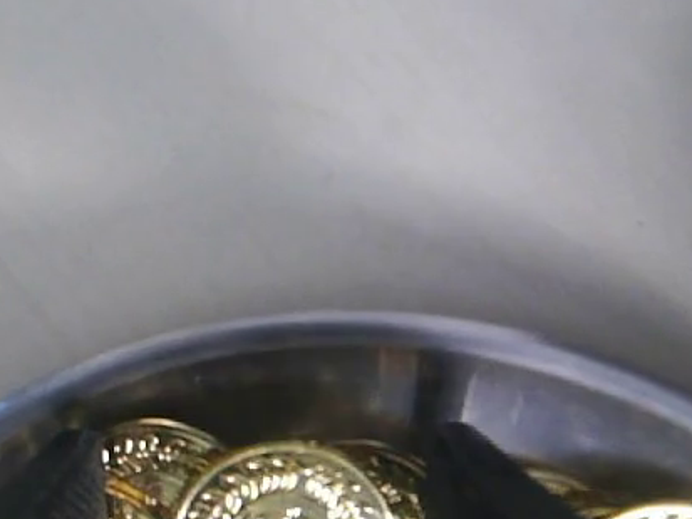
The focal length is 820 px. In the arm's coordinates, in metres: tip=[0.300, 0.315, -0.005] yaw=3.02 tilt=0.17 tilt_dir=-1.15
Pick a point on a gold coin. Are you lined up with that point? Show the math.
Gold coin: at (277, 516)
Going straight down, the gripper lands at: (267, 491)
Gap right in the picture ≈ 0.001 m
Gap up in the picture ≈ -0.004 m
Picture right, in the arm's axes = (cos(yaw), sin(yaw)) = (cos(3.02), sin(3.02)) = (-0.993, 0.121)
Picture up, in the arm's axes = (-sin(yaw), cos(yaw)) = (-0.121, -0.993)
Move = gap right × picture right + gap up × picture up = 0.001 × (-0.993, 0.121) + (-0.004) × (-0.121, -0.993) = (-0.001, 0.004) m
Goal = tip + move = (0.300, 0.315) + (-0.001, 0.004) = (0.299, 0.319) m
Length of the move = √((-0.001)² + 0.004²) = 0.004 m
Lined up (within 0.02 m)? 0.004 < 0.02, so yes
